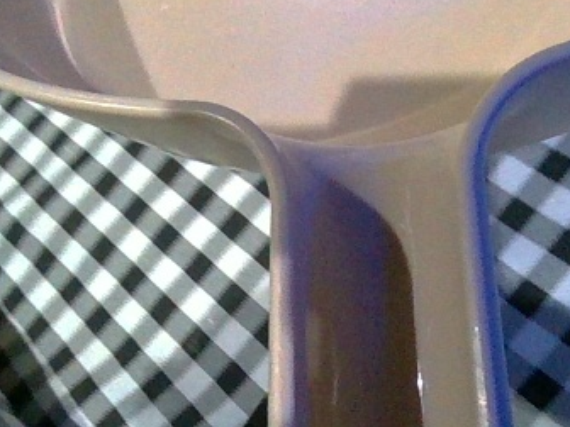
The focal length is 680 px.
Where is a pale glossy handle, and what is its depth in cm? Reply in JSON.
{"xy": [379, 400], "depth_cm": 9.0}
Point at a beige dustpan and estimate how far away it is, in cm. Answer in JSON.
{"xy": [357, 61], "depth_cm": 17.1}
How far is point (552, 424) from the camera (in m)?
0.20
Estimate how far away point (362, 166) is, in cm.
10.6
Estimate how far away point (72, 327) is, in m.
0.27
